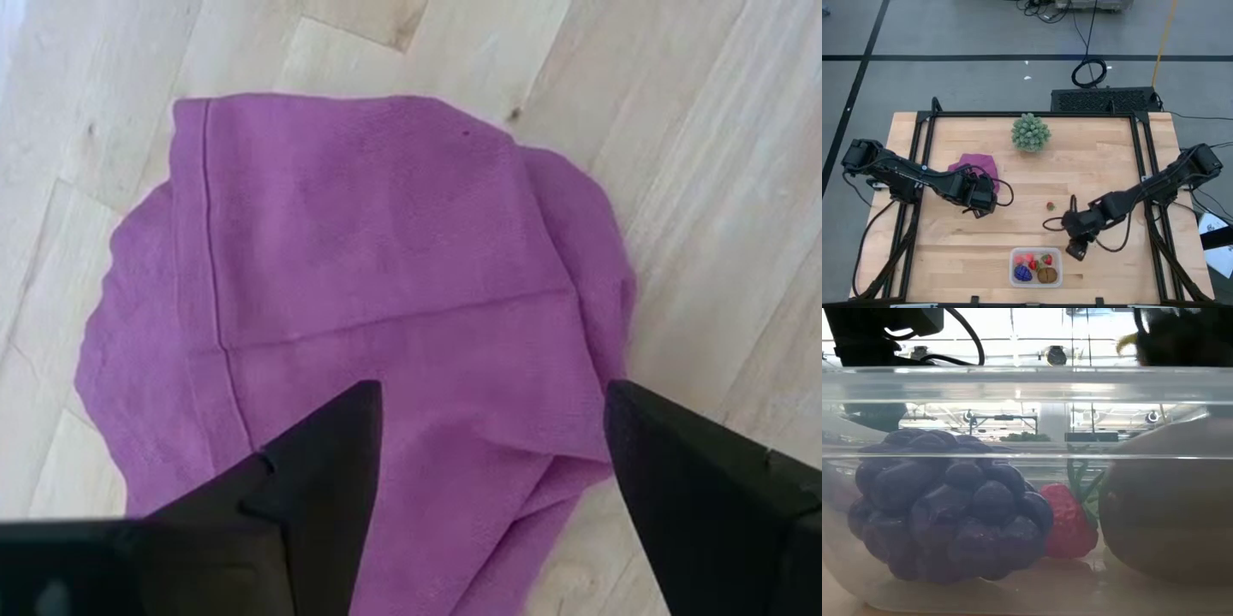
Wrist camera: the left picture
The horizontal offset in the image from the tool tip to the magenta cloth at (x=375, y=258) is 3.2 centimetres left.
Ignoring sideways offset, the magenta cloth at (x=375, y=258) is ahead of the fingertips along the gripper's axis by 6.2 centimetres.
